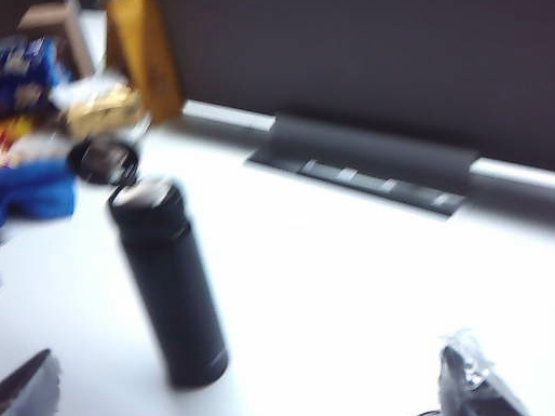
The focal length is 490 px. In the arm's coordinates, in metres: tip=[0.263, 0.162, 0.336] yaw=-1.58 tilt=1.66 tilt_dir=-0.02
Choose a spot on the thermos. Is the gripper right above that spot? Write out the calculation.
Thermos: pixel (173, 283)
Where the gripper would land: below the picture
Gap right in the picture ≈ -0.117 m
Gap up in the picture ≈ 0.244 m
Picture right, in the arm's axes = (cos(yaw), sin(yaw)) = (cos(-1.58), sin(-1.58)) = (-0.009, -1.000)
Picture up, in the arm's axes = (-sin(yaw), cos(yaw)) = (1.000, -0.009)
Move = gap right · picture right + gap up · picture up = -0.117 · (-0.009, -1.000) + 0.244 · (1.000, -0.009) = (0.245, 0.115) m
Goal = tip + move = (0.263, 0.162) + (0.245, 0.115) = (0.508, 0.277) m
Length of the move = √(0.245² + 0.115²) = 0.271 m
Lined up (within 0.02 m)? 0.271 ≥ 0.02, so no
